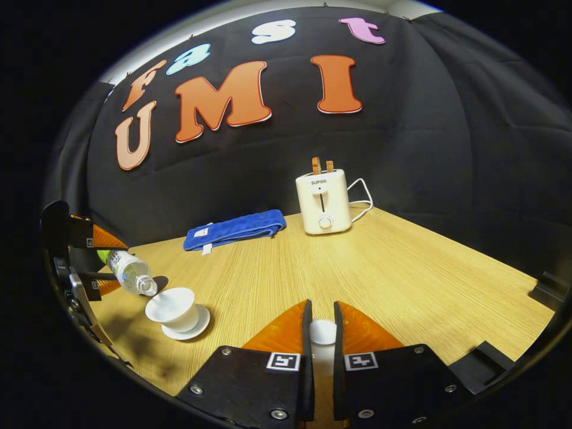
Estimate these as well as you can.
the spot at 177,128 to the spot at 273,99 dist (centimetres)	38.4
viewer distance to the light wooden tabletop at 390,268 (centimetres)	25.3
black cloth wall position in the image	462,155
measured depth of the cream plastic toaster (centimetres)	44.8
